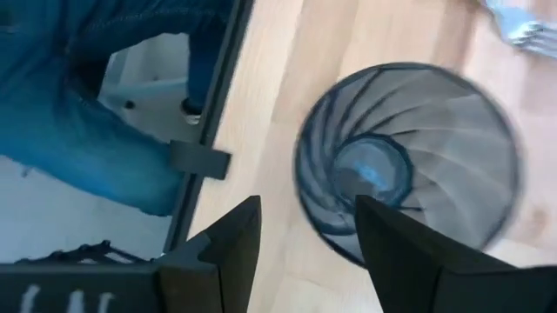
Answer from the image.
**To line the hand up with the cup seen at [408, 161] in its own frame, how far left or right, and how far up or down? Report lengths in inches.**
4in to the right / 1in down

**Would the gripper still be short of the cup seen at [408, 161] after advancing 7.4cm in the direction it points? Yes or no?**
yes

